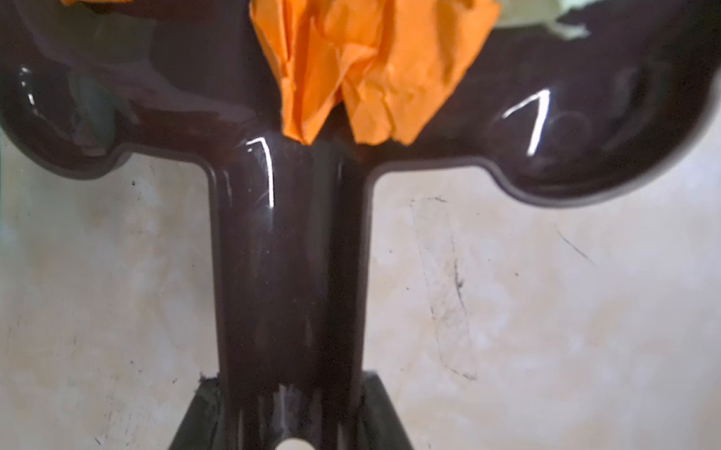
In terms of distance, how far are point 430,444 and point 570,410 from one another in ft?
0.17

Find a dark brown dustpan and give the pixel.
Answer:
(286, 262)

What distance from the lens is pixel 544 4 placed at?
0.07m

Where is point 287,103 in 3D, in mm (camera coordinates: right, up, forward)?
(-13, 19, 69)

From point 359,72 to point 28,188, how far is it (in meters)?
0.18

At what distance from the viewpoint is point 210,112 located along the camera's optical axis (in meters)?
0.08

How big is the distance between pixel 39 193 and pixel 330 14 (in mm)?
176

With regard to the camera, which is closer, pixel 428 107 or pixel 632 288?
pixel 428 107

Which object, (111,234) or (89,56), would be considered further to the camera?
(111,234)

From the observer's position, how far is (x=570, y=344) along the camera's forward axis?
0.17 meters

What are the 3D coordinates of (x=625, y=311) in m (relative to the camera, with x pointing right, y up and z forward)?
(0.086, -0.026, 0.168)

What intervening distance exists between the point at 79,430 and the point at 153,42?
0.22 m

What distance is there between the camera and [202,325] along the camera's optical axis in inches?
7.25

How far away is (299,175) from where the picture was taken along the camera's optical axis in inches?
3.08

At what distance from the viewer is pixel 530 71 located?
0.253 feet

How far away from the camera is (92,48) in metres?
0.07

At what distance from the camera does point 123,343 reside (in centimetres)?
19.2

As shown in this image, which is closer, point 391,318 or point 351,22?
point 351,22
